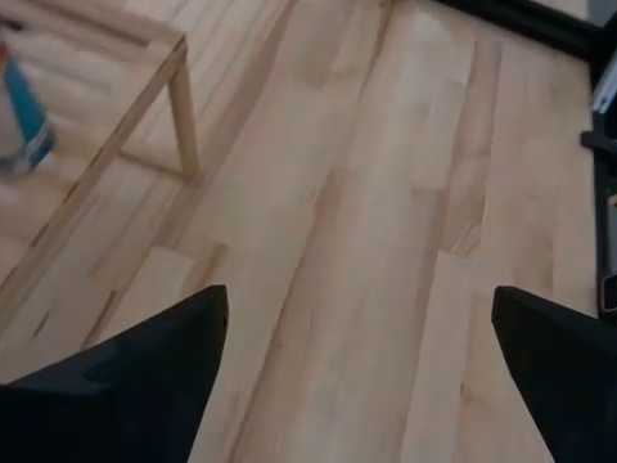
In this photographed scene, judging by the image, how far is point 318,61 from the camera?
0.548 metres

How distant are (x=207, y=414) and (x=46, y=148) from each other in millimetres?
234

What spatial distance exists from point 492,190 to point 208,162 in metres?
0.339

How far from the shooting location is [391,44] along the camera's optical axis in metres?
0.588

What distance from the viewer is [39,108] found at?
220 millimetres

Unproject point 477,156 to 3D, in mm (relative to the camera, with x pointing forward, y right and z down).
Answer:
(524, 217, -97)

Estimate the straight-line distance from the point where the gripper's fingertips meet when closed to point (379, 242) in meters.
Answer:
0.341

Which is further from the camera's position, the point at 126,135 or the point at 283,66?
the point at 283,66

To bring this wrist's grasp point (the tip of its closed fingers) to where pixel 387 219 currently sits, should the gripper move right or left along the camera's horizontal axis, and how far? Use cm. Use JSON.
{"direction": "right", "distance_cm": 7.2}

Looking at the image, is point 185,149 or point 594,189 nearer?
point 185,149

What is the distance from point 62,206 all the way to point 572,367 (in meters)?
0.240

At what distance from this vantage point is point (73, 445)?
0.053 metres

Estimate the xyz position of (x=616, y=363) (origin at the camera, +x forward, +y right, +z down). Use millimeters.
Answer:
(65, 50, 22)

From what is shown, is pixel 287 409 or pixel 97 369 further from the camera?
pixel 287 409

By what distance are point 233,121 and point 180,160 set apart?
9.3 cm

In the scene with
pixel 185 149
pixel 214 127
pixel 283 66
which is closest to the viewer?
pixel 185 149

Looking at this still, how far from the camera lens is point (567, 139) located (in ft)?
1.861

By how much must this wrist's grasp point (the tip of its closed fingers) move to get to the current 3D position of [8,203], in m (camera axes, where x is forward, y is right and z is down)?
(0.113, -0.171, -0.034)

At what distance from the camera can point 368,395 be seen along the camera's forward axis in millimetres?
373

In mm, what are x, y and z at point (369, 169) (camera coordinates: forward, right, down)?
(485, 72, -73)

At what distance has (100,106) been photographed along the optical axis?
259 mm

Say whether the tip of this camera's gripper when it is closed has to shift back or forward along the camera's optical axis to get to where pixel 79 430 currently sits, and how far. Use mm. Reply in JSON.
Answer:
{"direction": "back", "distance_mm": 55}

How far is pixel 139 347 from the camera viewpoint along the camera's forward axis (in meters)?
0.070

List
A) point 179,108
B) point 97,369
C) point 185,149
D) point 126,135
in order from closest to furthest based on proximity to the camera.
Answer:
point 97,369 → point 126,135 → point 179,108 → point 185,149

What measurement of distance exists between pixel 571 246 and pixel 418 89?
280mm

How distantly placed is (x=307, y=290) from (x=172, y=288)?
0.125 metres

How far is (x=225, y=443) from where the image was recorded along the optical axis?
1.111ft
